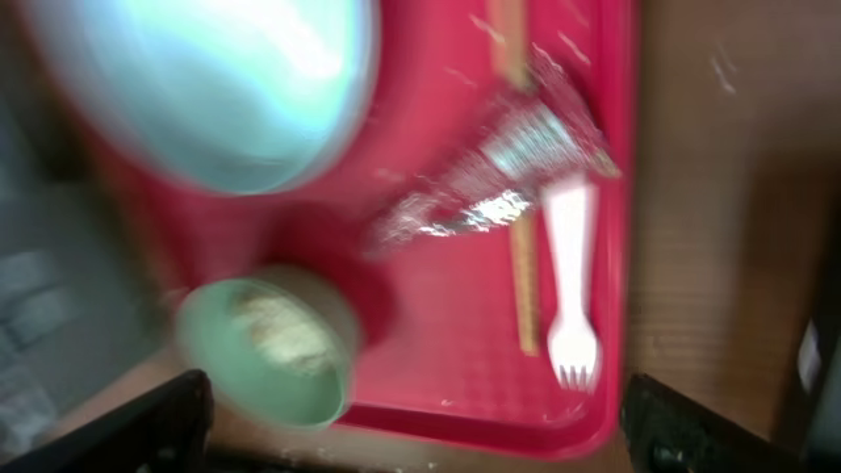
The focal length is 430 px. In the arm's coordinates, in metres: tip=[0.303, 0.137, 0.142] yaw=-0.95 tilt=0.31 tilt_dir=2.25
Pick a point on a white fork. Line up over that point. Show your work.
White fork: at (570, 196)
Where the gripper would land: (507, 182)
Error right in the picture ~ 0.033 m
Error up in the picture ~ -0.002 m
Picture right, in the arm's axes = (cos(yaw), sin(yaw)) = (cos(-0.95), sin(-0.95)) = (0.582, -0.813)
Picture up, in the arm's axes = (-sin(yaw), cos(yaw)) = (0.813, 0.582)
Move = error right * picture right + error up * picture up = 0.033 * (0.582, -0.813) + (-0.002) * (0.813, 0.582) = (0.018, -0.028) m
Goal = tip + move = (0.303, 0.137) + (0.018, -0.028) = (0.321, 0.109) m
Length of the move = sqrt(0.018**2 + (-0.028)**2) = 0.033 m
Lined up before the move (within 0.02 m)? 0.033 >= 0.02, so no
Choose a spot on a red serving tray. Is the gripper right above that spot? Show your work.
Red serving tray: at (451, 385)
Where the gripper would land: (507, 182)
Error right in the picture ~ -0.024 m
Error up in the picture ~ -0.155 m
Picture right, in the arm's axes = (cos(yaw), sin(yaw)) = (cos(-0.95), sin(-0.95)) = (0.582, -0.813)
Picture up, in the arm's axes = (-sin(yaw), cos(yaw)) = (0.813, 0.582)
Move = error right * picture right + error up * picture up = -0.024 * (0.582, -0.813) + (-0.155) * (0.813, 0.582) = (-0.140, -0.071) m
Goal = tip + move = (0.303, 0.137) + (-0.140, -0.071) = (0.163, 0.066) m
Length of the move = sqrt((-0.140)**2 + (-0.071)**2) = 0.157 m
Lined up (within 0.02 m)? 0.157 >= 0.02, so no
